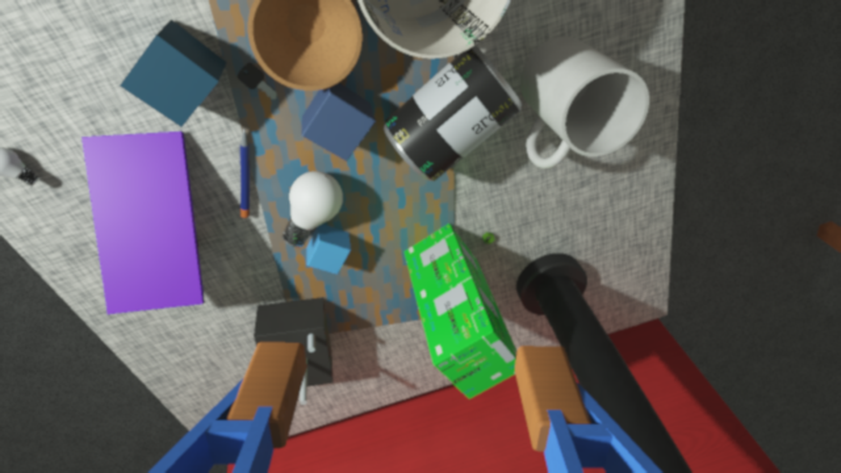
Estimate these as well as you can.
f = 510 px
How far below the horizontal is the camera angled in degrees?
54
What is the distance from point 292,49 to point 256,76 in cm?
4.3
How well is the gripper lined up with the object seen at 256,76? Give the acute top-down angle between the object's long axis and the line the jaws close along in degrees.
48
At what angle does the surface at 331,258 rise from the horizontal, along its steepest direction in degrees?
0
